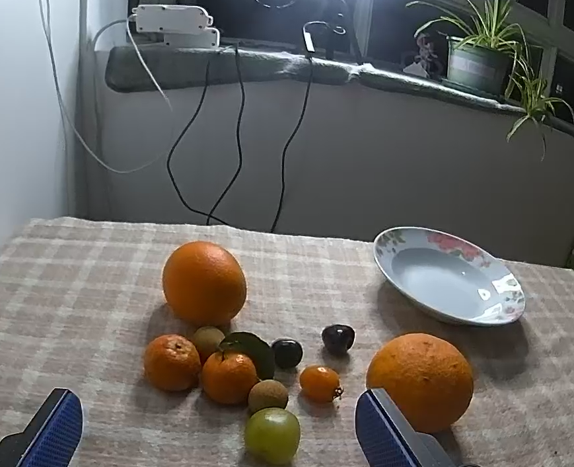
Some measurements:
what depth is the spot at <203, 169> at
The distance between the lens and the spot at <203, 169> is 708 millimeters.

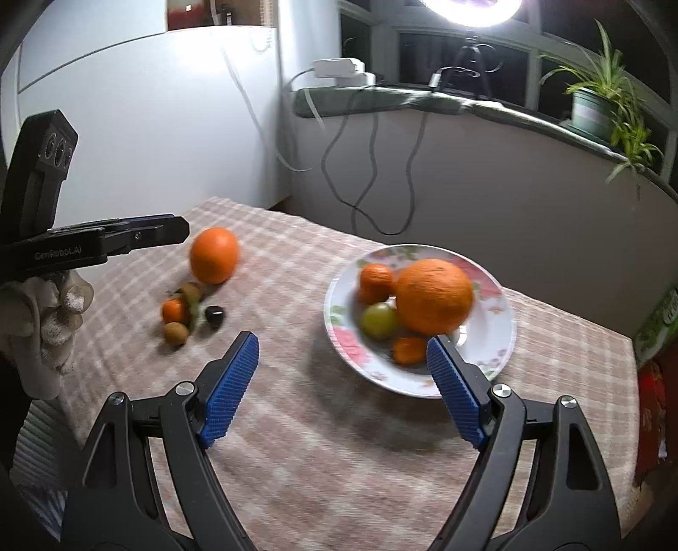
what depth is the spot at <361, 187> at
The distance between the lens and the spot at <361, 187> is 621 millimeters.

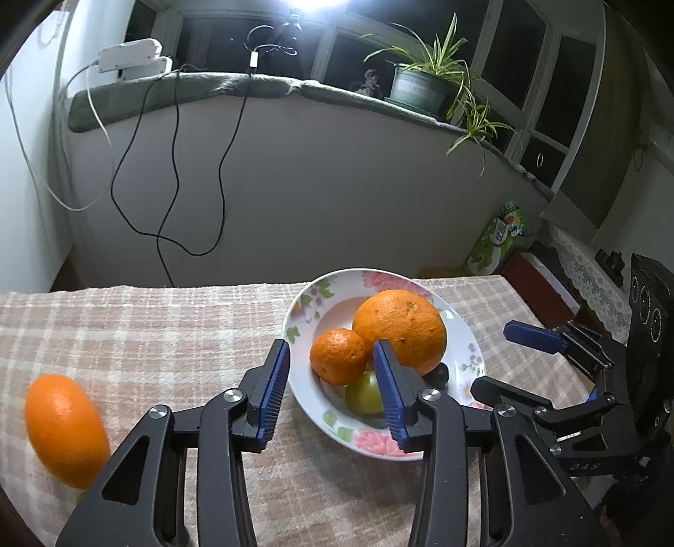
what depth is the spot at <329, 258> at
The distance between the lens and the spot at <329, 258> is 643 millimeters.

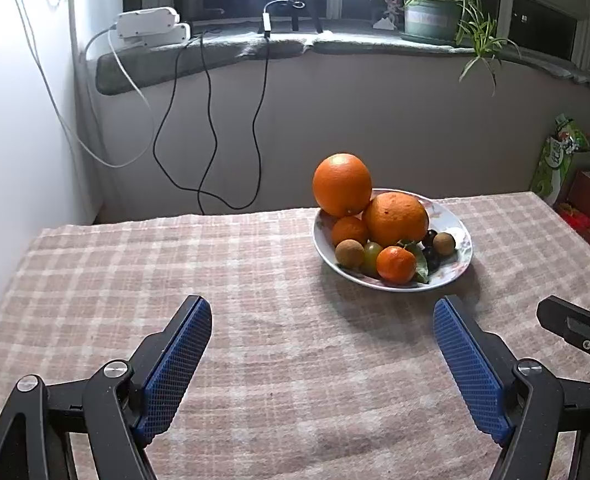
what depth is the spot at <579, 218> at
The distance between the lens and the spot at <579, 218> is 699 millimeters.

